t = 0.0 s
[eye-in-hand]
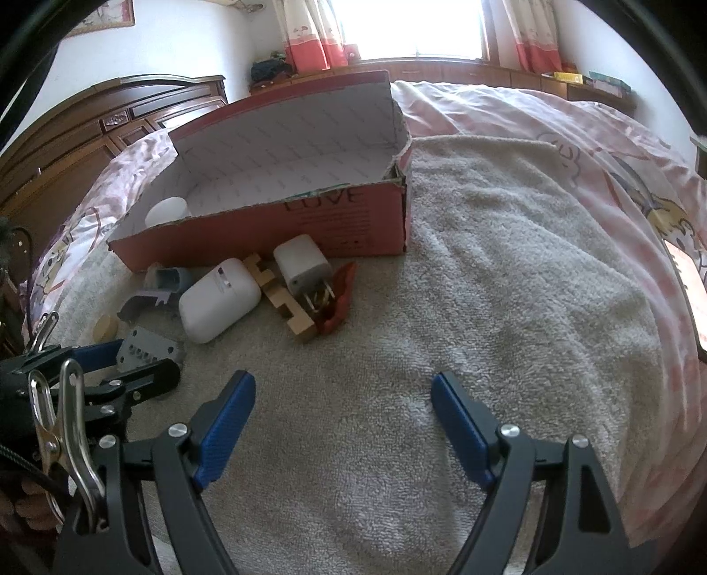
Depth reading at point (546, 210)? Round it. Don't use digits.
six inches
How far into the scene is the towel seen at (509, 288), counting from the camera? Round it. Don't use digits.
five inches
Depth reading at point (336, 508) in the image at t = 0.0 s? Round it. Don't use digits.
four inches
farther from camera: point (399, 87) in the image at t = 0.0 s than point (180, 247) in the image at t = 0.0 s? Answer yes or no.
yes
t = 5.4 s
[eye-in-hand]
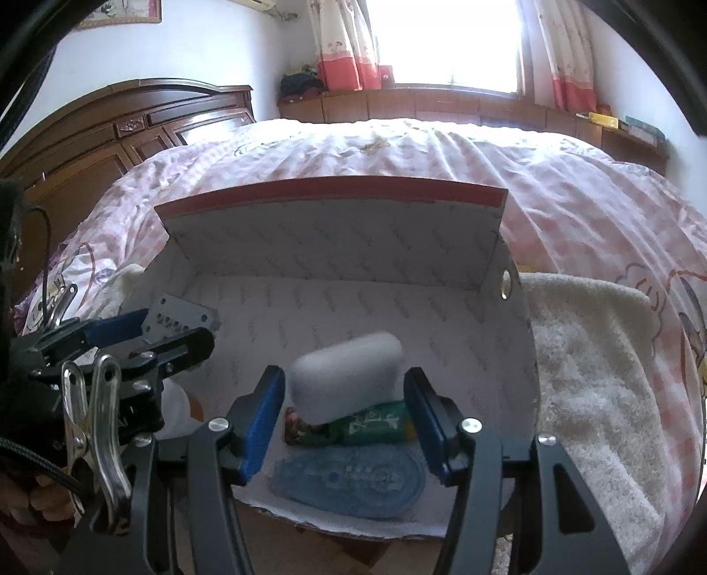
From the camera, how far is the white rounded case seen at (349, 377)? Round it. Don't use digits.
four inches
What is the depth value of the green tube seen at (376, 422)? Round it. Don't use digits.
five inches
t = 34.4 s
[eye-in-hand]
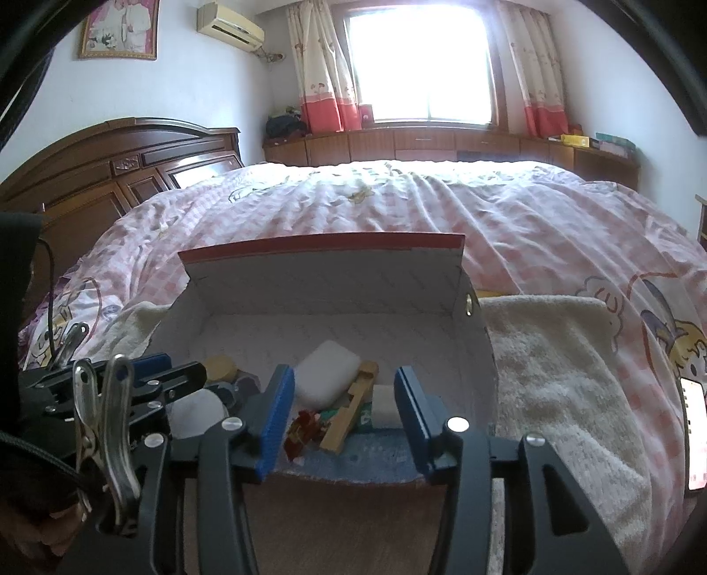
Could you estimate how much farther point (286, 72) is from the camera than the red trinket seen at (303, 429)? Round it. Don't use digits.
seventy inches
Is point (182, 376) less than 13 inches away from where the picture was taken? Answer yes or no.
yes
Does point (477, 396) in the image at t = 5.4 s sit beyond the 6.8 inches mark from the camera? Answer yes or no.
no
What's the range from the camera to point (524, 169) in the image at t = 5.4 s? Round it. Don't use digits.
twelve inches
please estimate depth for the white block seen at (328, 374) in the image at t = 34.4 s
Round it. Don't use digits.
eight inches
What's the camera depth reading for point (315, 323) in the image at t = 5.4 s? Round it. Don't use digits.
eight inches
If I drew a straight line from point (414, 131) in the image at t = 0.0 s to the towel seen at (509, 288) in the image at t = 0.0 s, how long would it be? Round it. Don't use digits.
ten inches
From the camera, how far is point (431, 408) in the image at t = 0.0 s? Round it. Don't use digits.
four inches
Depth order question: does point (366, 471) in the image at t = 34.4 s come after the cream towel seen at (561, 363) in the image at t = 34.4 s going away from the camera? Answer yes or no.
no
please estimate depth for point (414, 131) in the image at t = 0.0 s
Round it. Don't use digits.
eleven inches
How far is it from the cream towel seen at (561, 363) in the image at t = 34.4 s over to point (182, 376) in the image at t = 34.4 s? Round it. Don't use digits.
twelve inches
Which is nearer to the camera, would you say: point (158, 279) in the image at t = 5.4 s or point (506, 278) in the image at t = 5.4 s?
point (506, 278) in the image at t = 5.4 s
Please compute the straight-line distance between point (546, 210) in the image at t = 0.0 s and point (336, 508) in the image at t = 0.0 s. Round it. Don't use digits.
ten inches
